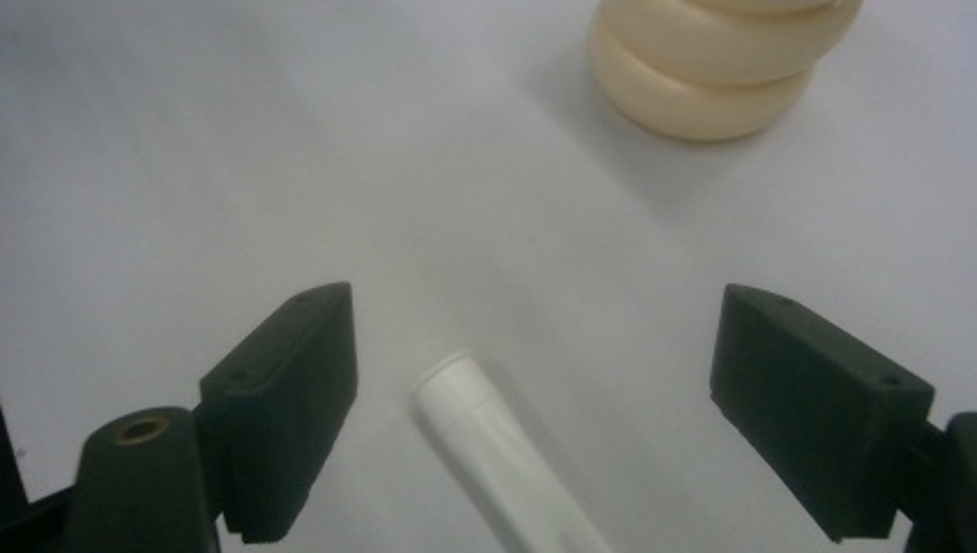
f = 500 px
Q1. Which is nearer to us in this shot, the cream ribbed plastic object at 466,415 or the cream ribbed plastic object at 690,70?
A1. cream ribbed plastic object at 466,415

